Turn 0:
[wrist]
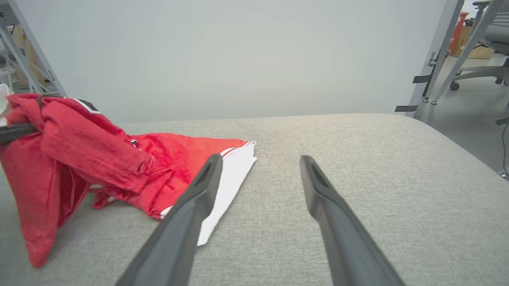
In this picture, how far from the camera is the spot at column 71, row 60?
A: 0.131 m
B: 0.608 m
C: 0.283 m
B
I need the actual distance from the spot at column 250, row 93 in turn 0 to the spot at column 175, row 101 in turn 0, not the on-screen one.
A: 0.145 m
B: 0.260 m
B
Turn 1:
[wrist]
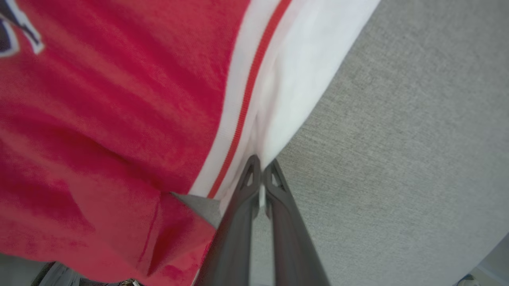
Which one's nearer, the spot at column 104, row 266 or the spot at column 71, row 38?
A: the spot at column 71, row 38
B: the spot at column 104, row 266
A
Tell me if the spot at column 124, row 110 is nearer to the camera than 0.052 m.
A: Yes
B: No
B
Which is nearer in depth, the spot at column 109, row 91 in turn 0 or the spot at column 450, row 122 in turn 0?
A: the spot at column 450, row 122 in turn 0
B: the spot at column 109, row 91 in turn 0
B
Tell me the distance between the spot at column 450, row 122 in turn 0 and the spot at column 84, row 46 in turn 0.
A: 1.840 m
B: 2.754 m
A
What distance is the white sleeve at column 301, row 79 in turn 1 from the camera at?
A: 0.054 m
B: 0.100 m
B
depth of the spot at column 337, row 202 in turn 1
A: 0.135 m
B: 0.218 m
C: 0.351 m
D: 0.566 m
A
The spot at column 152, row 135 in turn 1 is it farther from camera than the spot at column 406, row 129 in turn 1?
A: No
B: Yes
A
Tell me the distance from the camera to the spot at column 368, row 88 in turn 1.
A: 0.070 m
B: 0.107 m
B
